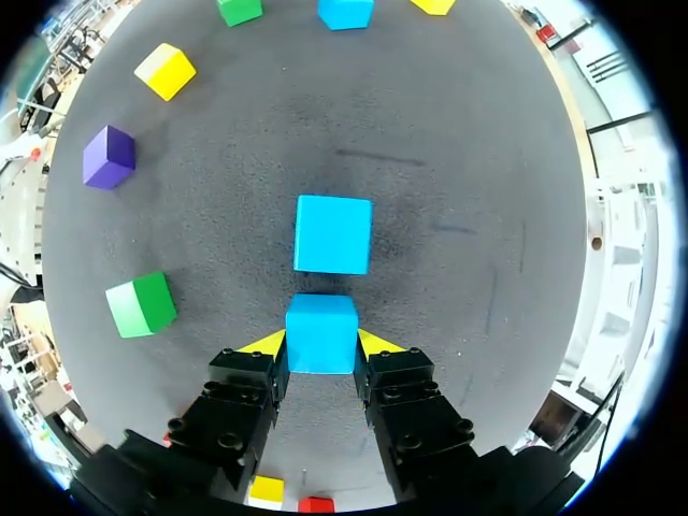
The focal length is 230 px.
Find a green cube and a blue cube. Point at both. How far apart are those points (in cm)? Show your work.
Green cube: pixel (142, 306), depth ~ 8.5 cm
Blue cube: pixel (320, 319), depth ~ 8.5 cm
Gap across the image ~ 9.3 cm
Depth gap = 8.5 - 8.5 = 0.0 cm
Total distance = sqrt(gap across the image**2 + depth gap**2) = sqrt(9.3**2 + 0.0**2) = 9.3 cm
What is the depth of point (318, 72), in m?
0.111
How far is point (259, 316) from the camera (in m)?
0.117
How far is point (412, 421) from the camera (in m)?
0.048
